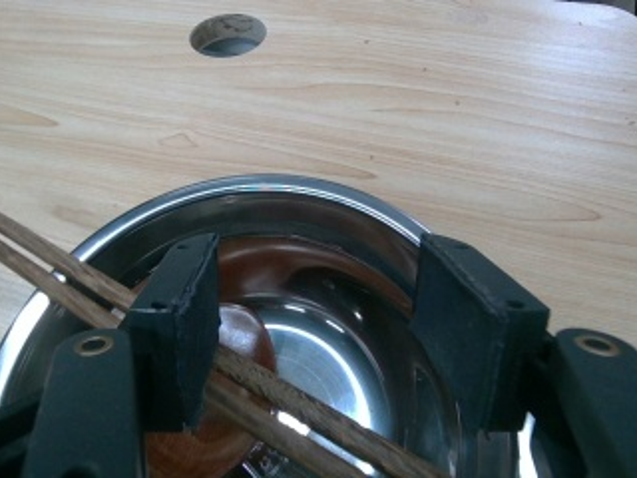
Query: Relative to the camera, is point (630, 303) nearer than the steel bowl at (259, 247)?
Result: No.
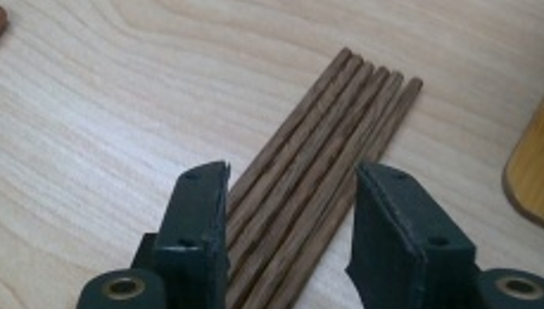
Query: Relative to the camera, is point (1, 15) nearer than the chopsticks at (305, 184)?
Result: No.
